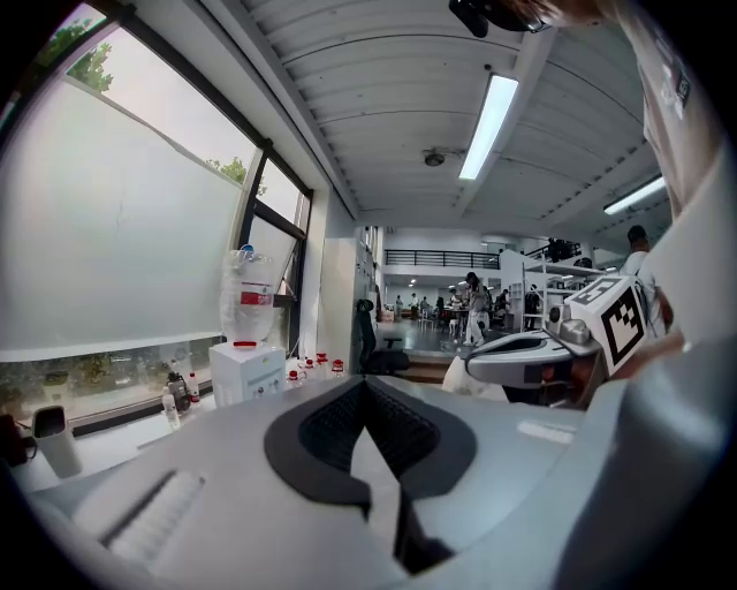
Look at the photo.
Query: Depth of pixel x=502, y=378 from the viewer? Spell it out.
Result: Thirteen centimetres
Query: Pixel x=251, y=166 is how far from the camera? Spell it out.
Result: One hundred fifteen centimetres
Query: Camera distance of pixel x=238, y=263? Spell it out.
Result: Sixty-seven centimetres
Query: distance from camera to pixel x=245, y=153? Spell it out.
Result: One hundred six centimetres
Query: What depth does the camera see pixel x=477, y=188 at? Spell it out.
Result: One hundred ninety-two centimetres
